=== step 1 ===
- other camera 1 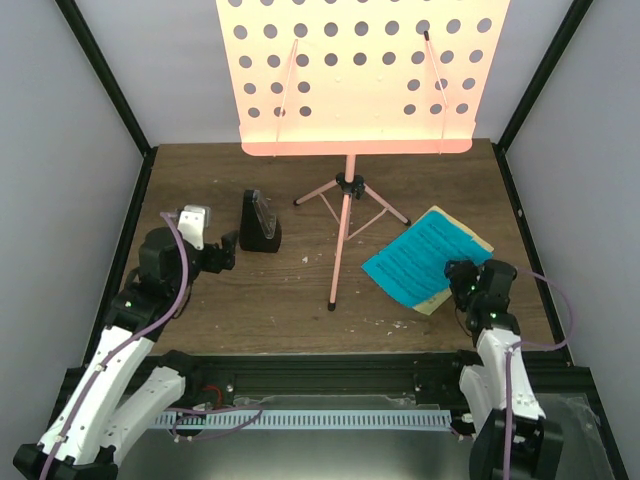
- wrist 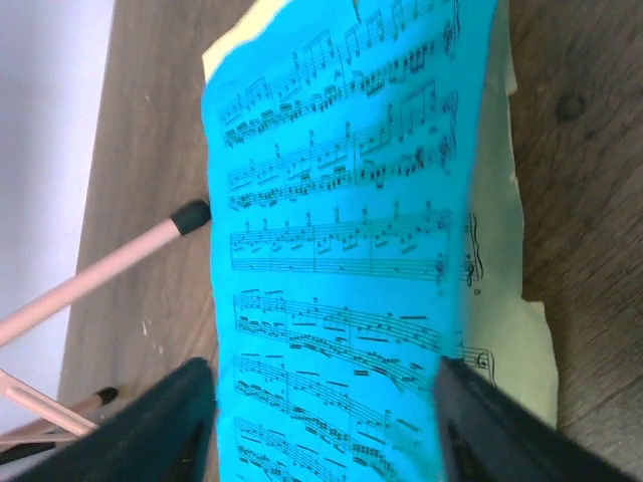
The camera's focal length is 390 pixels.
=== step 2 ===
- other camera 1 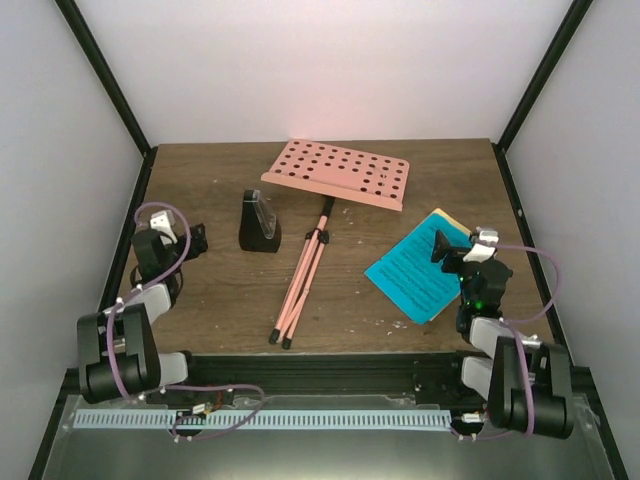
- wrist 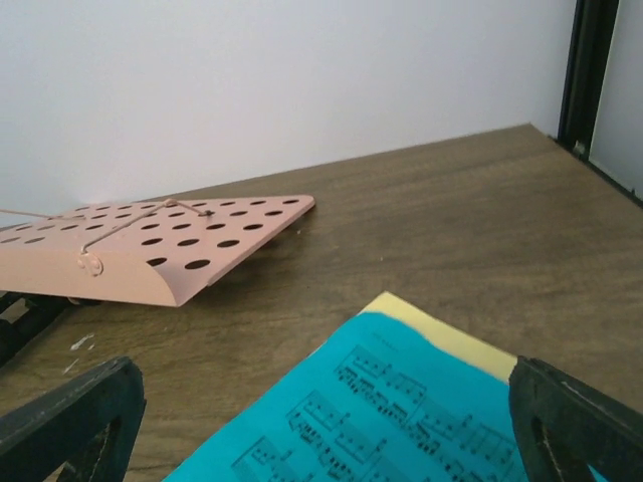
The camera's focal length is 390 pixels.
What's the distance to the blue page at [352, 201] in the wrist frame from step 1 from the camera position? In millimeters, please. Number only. 170
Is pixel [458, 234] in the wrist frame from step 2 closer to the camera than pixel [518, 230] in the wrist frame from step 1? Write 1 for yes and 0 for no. 0
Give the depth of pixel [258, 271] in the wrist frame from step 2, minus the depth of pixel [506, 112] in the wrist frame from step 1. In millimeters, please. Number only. 247
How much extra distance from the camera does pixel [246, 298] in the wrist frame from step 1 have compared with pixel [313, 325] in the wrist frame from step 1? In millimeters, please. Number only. 47
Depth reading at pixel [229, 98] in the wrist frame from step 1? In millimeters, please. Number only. 242
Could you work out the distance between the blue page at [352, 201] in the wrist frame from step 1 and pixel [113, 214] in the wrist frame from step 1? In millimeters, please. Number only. 401
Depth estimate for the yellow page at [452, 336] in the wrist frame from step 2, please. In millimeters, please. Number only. 259
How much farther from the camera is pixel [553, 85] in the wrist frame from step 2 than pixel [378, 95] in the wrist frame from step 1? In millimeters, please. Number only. 328
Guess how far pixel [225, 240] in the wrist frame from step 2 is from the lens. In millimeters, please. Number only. 345
